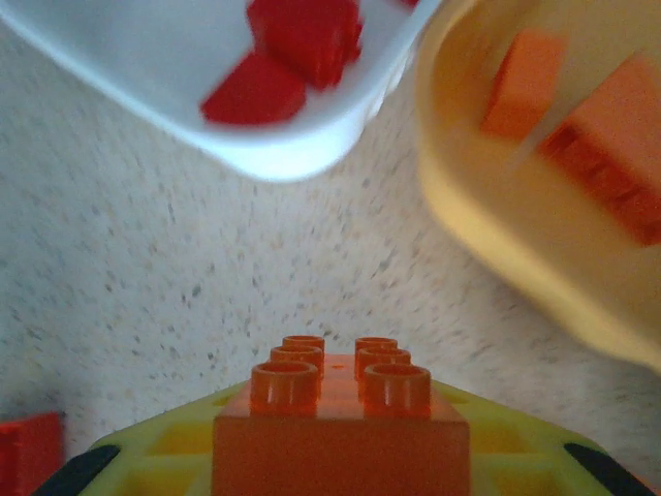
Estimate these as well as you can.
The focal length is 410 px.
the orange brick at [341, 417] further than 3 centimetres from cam Yes.
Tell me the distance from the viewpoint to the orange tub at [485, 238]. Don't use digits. Thirteen centimetres.
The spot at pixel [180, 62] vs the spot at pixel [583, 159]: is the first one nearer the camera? No.
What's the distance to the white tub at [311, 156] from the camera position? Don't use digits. Sixteen centimetres.
